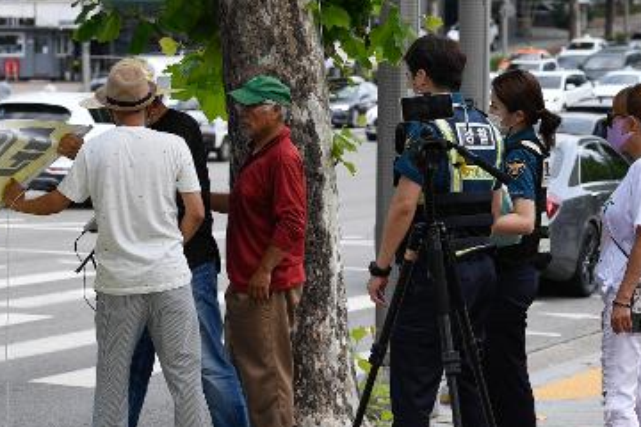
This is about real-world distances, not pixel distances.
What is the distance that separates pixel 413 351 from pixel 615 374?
960 mm

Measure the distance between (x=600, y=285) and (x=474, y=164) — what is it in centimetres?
109

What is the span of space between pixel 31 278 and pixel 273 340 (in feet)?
36.7

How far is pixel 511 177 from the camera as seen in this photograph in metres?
8.39

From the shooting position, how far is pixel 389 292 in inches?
467

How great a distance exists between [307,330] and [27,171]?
5.52 feet

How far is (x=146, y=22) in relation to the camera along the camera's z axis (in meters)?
10.8

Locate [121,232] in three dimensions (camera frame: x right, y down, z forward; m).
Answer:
(-0.85, 0.08, 8.88)

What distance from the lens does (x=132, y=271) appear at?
887cm

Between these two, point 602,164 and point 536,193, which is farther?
point 602,164

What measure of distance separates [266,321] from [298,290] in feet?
0.76

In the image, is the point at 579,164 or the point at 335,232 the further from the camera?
the point at 579,164

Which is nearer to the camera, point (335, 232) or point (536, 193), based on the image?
point (536, 193)

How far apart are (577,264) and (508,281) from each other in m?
10.9

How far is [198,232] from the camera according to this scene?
9.71 metres

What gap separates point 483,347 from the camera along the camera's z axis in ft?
29.2

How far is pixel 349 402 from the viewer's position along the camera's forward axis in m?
10.1

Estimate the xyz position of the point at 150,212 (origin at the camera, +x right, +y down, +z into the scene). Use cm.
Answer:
(-73, 0, 885)

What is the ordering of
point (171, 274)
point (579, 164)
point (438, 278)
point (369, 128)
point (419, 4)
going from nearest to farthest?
1. point (438, 278)
2. point (171, 274)
3. point (419, 4)
4. point (579, 164)
5. point (369, 128)

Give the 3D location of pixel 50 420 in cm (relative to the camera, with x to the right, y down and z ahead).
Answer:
(-161, 124, 1234)

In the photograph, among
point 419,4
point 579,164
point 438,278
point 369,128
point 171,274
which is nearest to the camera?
point 438,278

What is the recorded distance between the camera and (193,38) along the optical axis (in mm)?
10459

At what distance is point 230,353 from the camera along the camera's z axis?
9.86 meters
